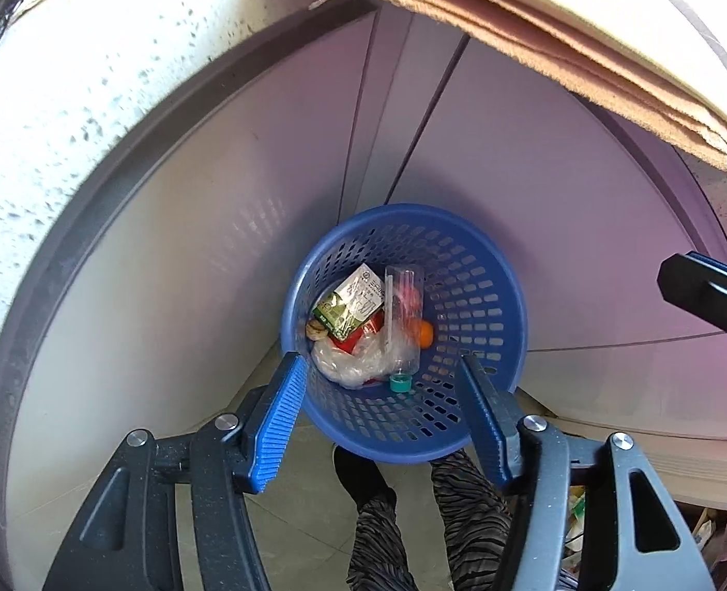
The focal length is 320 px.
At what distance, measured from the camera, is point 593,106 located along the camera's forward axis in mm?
145

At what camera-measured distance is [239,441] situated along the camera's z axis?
0.075 metres

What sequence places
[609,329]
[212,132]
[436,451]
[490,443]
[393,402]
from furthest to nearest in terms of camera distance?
[393,402] → [609,329] → [436,451] → [212,132] → [490,443]

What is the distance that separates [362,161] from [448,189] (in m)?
0.108

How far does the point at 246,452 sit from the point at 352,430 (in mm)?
242

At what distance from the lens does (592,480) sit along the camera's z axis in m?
0.055

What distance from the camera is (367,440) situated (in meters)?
0.283

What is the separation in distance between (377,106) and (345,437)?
0.303m

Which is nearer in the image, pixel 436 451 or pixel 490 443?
pixel 490 443

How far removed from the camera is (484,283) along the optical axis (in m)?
0.353

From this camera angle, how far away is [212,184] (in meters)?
0.152

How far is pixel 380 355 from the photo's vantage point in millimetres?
472

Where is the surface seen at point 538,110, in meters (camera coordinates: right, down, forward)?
(0.127, -0.135, 0.182)

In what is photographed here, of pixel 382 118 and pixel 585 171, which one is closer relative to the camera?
pixel 585 171

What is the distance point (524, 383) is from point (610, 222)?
0.622 metres

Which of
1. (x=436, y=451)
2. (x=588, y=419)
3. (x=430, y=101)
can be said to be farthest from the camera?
(x=588, y=419)

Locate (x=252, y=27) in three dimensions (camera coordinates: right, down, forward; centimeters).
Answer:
(-3.8, -8.6, 7.2)

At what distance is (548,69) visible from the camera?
0.085 metres

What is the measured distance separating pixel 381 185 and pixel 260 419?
0.379m

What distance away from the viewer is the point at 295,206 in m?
0.287

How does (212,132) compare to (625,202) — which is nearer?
(212,132)

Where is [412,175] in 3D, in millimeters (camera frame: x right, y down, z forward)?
(56, -140, 353)

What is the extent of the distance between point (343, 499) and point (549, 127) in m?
0.886
